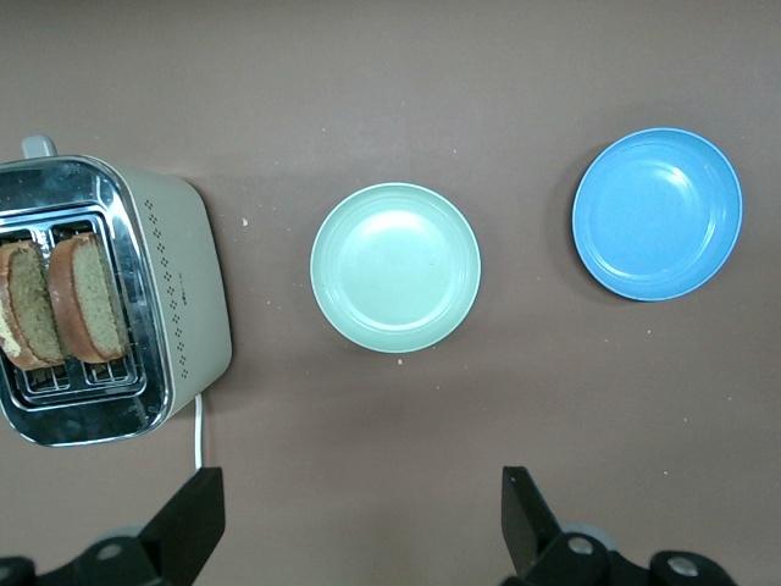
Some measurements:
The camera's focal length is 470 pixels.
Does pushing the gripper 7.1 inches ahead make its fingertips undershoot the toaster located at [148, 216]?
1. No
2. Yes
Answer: 2
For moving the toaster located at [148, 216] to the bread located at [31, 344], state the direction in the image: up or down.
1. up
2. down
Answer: 2
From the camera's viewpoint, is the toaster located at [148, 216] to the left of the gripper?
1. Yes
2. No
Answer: 1
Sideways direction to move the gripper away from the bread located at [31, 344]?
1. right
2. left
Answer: 1
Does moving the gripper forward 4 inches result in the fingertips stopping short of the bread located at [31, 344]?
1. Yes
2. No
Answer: 1
